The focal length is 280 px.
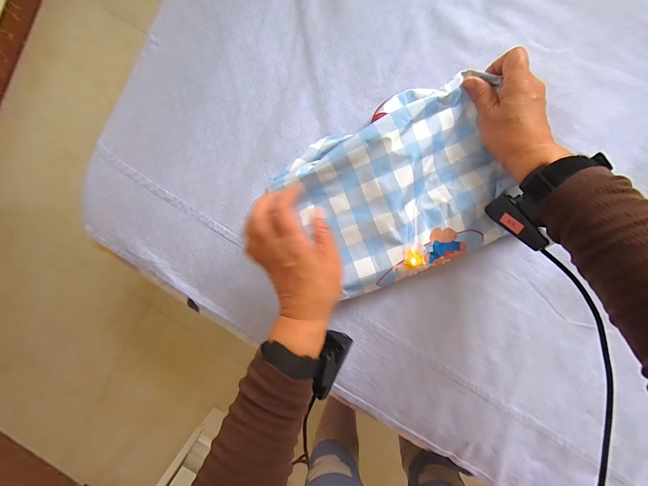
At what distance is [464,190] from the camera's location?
0.34 meters

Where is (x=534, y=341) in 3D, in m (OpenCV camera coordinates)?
(0.289, 0.136, 0.390)

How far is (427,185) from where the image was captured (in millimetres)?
346

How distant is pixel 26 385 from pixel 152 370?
421 millimetres

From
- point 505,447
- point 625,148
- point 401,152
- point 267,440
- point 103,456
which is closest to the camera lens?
point 267,440

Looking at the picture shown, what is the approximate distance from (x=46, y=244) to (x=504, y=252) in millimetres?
1366

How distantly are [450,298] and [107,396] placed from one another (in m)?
1.25

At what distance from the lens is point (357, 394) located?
1.411 ft

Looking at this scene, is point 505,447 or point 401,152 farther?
point 505,447

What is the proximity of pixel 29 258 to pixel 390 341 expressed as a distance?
1290 millimetres

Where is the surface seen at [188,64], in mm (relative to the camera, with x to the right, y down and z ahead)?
(-186, -245, 390)

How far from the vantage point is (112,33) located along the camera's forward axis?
1.00 m

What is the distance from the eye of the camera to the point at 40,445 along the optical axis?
1.08 metres

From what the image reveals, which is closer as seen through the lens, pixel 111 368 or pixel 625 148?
pixel 625 148

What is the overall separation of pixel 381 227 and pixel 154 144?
13.51 inches

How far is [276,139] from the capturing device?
394 millimetres

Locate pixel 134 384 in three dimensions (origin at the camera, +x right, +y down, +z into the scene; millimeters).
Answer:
(-726, 543, 1088)

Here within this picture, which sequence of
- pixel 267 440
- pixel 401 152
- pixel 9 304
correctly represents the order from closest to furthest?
1. pixel 267 440
2. pixel 401 152
3. pixel 9 304

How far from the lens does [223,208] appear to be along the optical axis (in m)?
0.40

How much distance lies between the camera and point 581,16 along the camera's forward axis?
1.129 feet

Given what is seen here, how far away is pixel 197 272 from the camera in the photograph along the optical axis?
0.42 metres

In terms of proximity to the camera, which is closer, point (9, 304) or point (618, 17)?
point (618, 17)

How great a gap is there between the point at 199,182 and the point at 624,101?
1.832 feet
